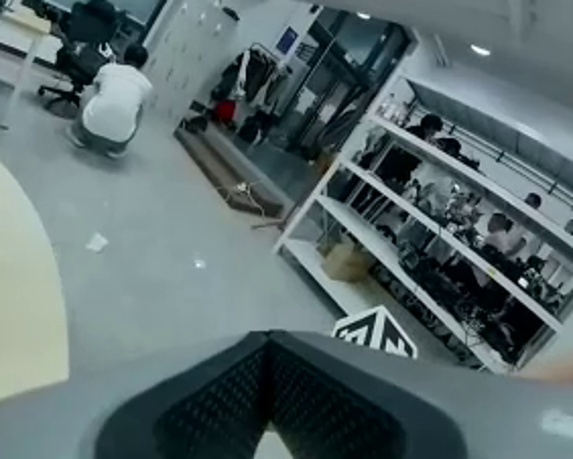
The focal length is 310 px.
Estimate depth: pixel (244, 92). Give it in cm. 450.4 cm
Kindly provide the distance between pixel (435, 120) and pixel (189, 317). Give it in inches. 96.0 in
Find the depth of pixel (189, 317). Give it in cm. 147.3 cm
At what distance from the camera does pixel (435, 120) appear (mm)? 2439 mm
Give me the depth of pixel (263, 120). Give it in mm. 5142 mm
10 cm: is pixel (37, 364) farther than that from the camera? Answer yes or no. Yes
